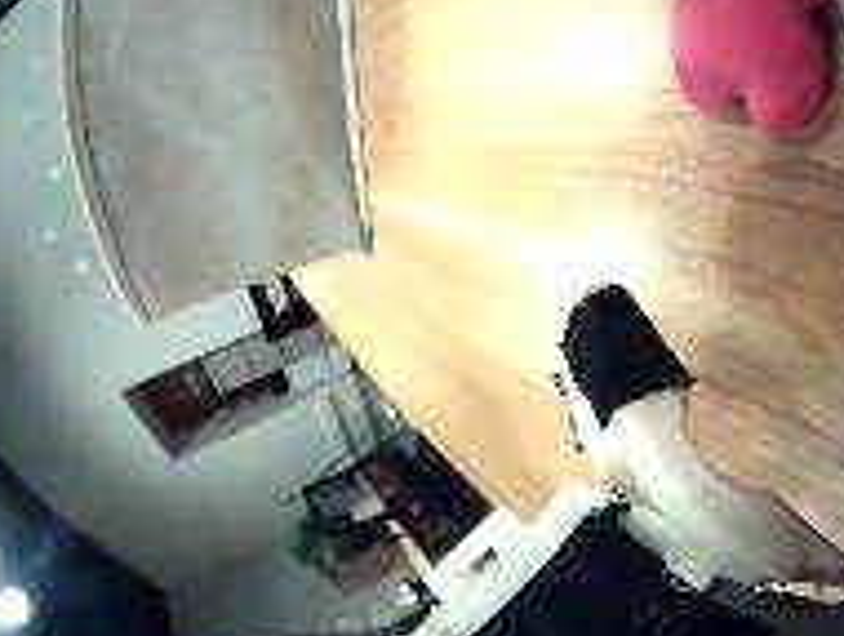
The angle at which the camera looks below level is 26 deg.
